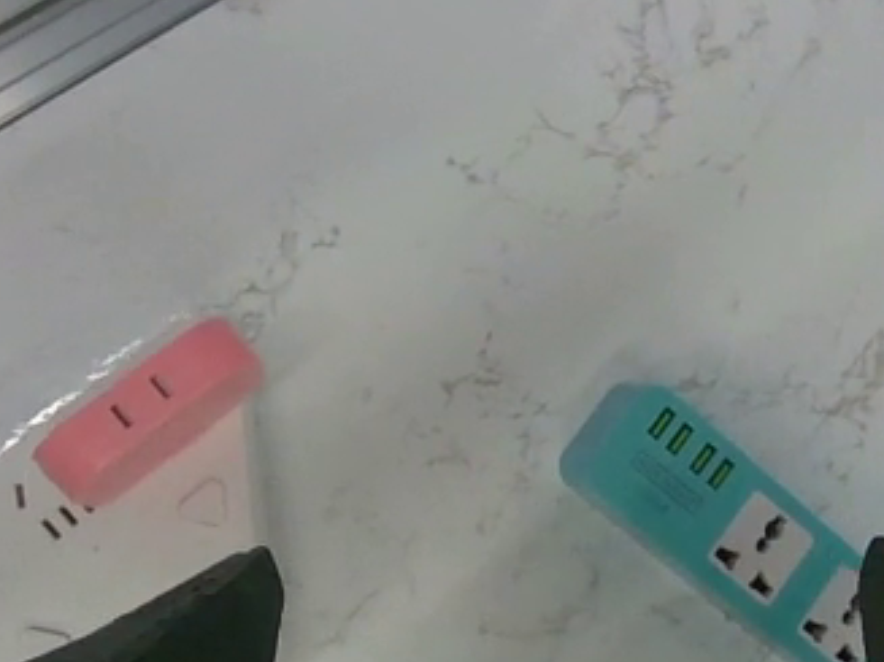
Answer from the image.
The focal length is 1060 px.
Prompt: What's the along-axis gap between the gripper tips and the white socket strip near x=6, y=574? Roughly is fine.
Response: About 10 cm.

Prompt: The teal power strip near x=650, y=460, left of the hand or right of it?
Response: Right.

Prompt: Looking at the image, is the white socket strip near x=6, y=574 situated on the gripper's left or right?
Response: Left.

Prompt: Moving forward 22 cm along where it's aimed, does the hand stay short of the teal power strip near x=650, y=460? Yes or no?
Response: No.

